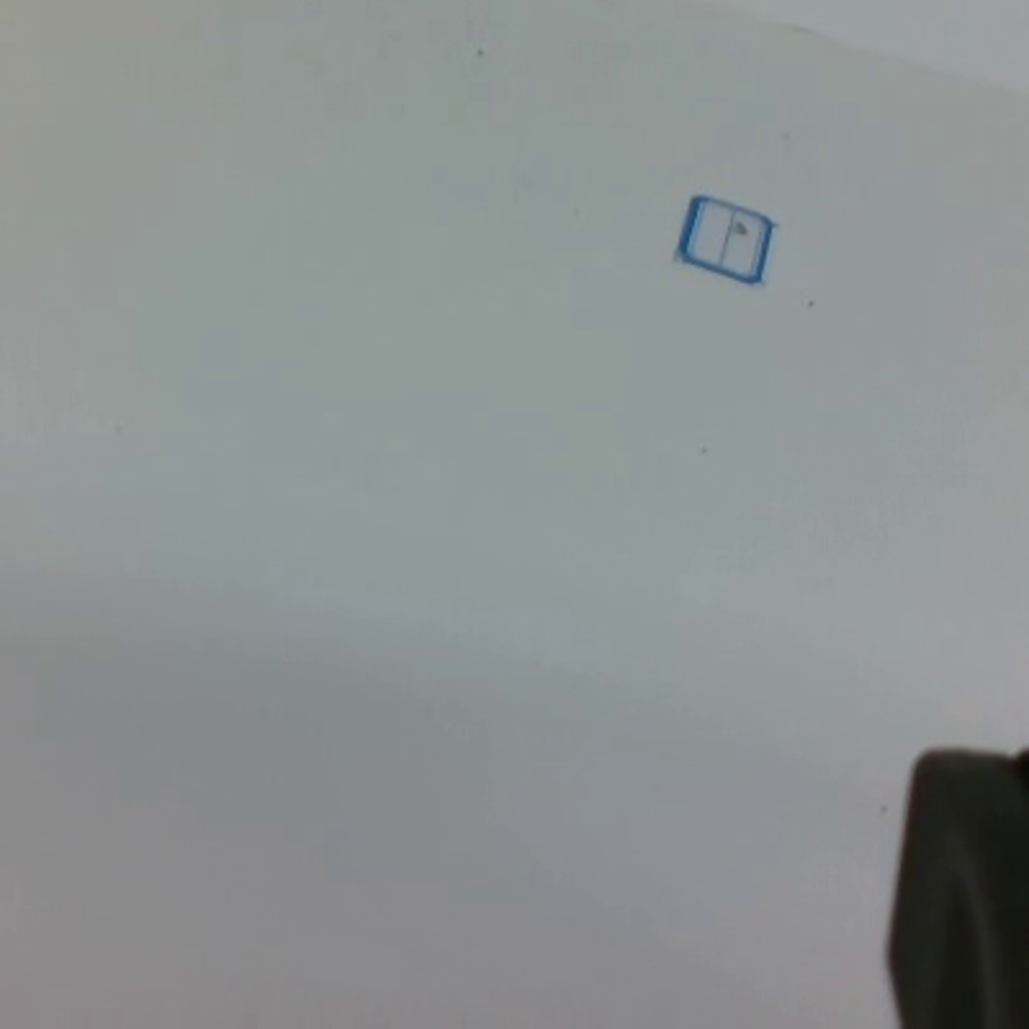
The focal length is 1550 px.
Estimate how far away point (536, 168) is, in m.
0.391
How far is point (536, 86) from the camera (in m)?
0.420
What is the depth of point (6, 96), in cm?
36.2
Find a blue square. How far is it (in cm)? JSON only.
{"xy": [724, 237], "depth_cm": 38.9}
